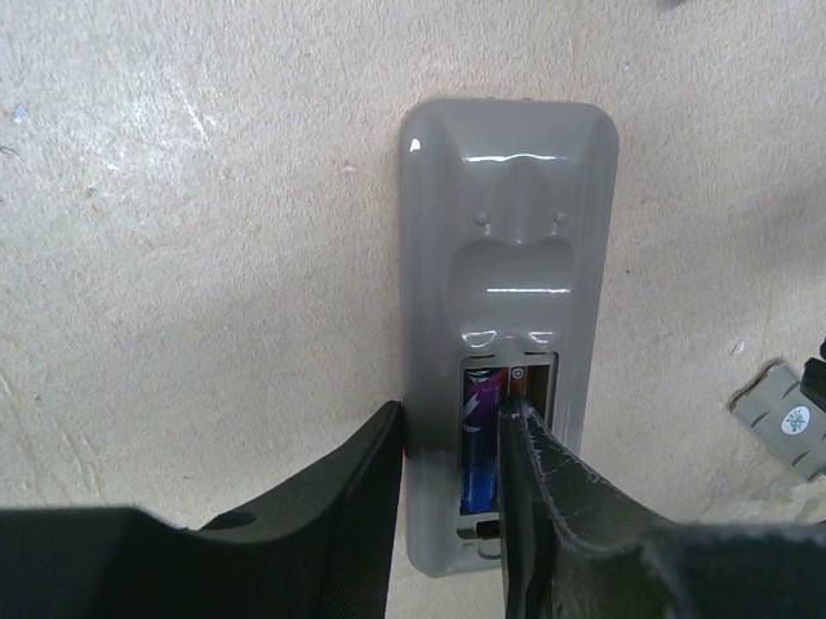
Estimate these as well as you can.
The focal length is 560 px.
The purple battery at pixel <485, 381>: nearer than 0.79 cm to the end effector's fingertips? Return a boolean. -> false
